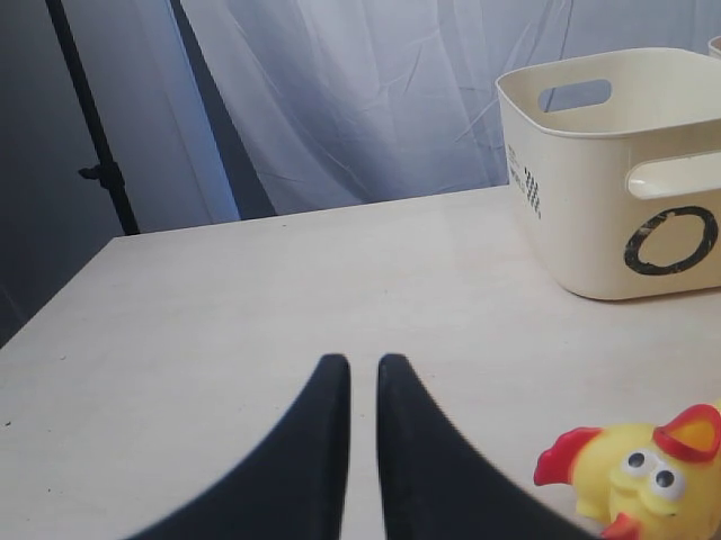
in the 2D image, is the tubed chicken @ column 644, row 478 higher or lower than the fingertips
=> Lower.
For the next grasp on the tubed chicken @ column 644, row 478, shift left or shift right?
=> Right.
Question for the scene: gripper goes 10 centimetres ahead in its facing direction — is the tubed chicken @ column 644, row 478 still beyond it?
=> Nope.
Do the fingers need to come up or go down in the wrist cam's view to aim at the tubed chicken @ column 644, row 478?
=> Down.
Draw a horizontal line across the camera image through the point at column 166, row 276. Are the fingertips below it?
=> Yep.
